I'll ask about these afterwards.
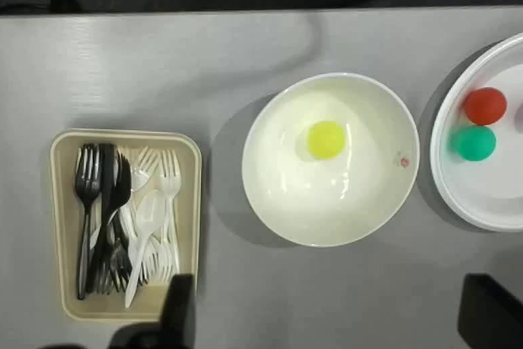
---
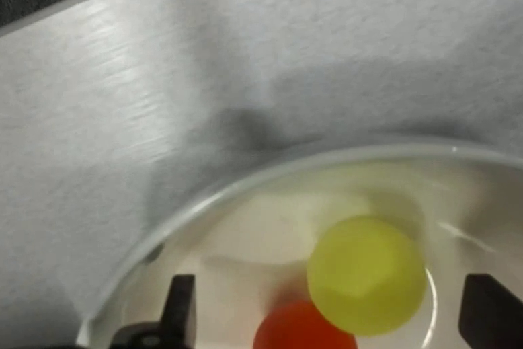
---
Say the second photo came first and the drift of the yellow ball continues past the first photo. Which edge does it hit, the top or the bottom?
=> the top
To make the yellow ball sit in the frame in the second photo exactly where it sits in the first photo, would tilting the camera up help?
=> no
